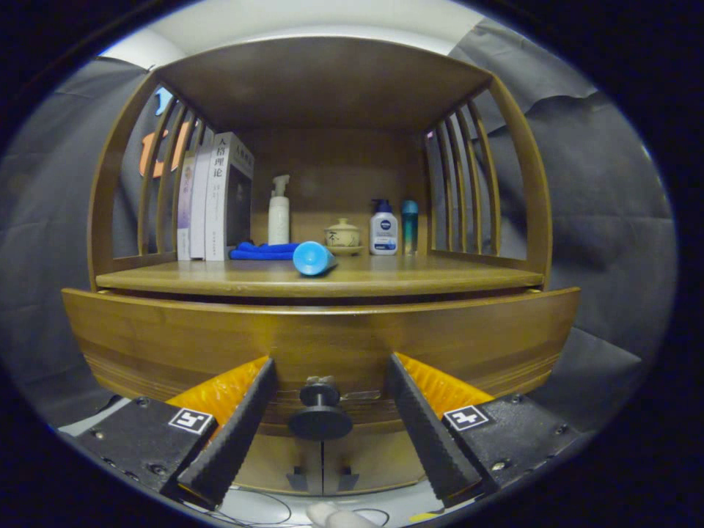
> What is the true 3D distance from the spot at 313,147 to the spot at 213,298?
approximately 19.5 inches
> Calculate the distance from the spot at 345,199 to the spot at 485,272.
approximately 14.8 inches
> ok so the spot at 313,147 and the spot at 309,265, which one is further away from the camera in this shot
the spot at 313,147
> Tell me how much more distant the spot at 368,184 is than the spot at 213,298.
approximately 14.5 inches
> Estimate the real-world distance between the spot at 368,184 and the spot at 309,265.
approximately 16.0 inches
